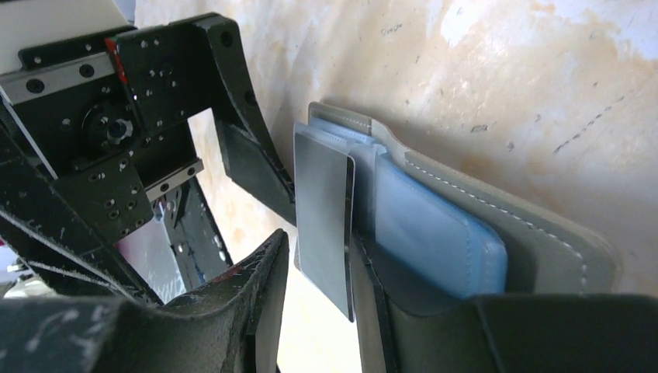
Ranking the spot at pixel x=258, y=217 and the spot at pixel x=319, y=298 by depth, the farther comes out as the spot at pixel x=258, y=217.
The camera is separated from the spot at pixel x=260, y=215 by 10.0 inches.
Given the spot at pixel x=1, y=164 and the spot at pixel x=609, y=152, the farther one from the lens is the spot at pixel x=1, y=164.
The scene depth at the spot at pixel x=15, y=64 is 5.3 inches.
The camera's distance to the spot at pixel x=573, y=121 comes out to 3.9 inches.
